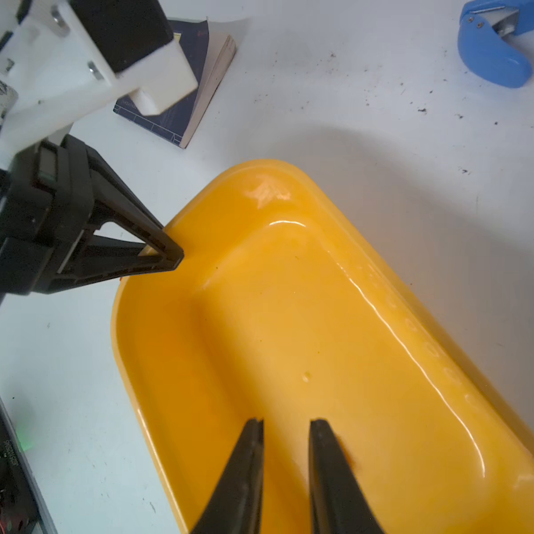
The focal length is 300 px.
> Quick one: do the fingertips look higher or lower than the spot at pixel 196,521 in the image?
Higher
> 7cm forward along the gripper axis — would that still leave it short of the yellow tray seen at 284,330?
Yes
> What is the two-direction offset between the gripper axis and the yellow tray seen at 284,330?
0.3cm to the right, then 5.6cm down
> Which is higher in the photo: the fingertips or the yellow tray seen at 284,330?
The yellow tray seen at 284,330
